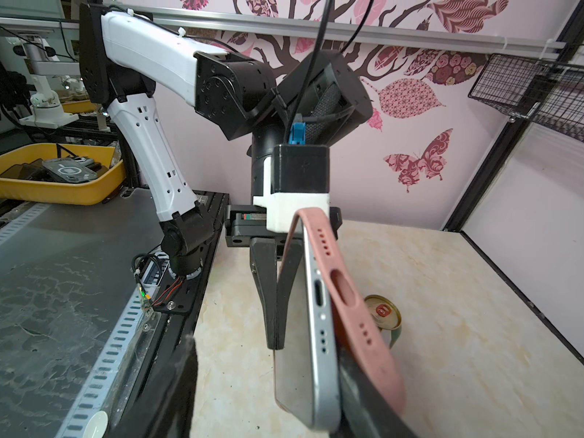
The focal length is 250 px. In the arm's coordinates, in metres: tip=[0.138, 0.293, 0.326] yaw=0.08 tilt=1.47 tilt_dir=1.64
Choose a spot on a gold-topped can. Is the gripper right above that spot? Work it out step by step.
Gold-topped can: at (383, 312)
Spot straight below the gripper: below the picture
Offset right in the picture ~ 0.213 m
Offset up in the picture ~ 0.169 m
Picture right, in the arm's axes = (cos(yaw), sin(yaw)) = (cos(0.08), sin(0.08)) = (0.997, 0.080)
Picture up, in the arm's axes = (-sin(yaw), cos(yaw)) = (-0.080, 0.997)
Move = offset right * picture right + offset up * picture up = 0.213 * (0.997, 0.080) + 0.169 * (-0.080, 0.997) = (0.199, 0.186) m
New position = tip + move = (0.138, 0.293) + (0.199, 0.186) = (0.337, 0.479) m
Distance to move = sqrt(0.199**2 + 0.186**2) = 0.272 m
Lined up (within 0.02 m)? 0.272 >= 0.02, so no
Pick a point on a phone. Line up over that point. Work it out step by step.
Phone: at (314, 342)
Spot straight below the gripper: below the picture
Offset right in the picture ~ 0.015 m
Offset up in the picture ~ -0.010 m, ignoring height (the point only appears above the landing spot because of the viewpoint)
Picture right, in the arm's axes = (cos(yaw), sin(yaw)) = (cos(0.08), sin(0.08)) = (0.997, 0.080)
Picture up, in the arm's axes = (-sin(yaw), cos(yaw)) = (-0.080, 0.997)
Move = offset right * picture right + offset up * picture up = 0.015 * (0.997, 0.080) + (-0.010) * (-0.080, 0.997) = (0.016, -0.009) m
New position = tip + move = (0.138, 0.293) + (0.016, -0.009) = (0.154, 0.284) m
Distance to move = sqrt(0.016**2 + (-0.009)**2) = 0.018 m
Lined up to begin with (within 0.02 m)? 0.018 < 0.02, so yes
